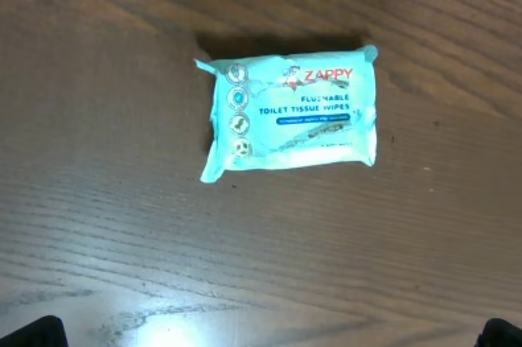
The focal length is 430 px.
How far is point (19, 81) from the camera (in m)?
0.266
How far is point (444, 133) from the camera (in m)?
0.335
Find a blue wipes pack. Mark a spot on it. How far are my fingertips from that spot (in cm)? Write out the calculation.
Where the fingertips would meet: pixel (264, 342), depth ≈ 9.5 cm
Blue wipes pack: pixel (294, 116), depth ≈ 27.5 cm
Ahead = object depth − fingertip depth = 27.5 − 9.5 = 18.0 cm
Right of the fingertips ≈ 1.7 cm
Down from the fingertips ≈ -8.1 cm
Straight-line distance = √(ahead² + right² + down²) = √(18.0² + 1.7² + (-8.1)²) = 19.8 cm
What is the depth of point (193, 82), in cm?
28.8
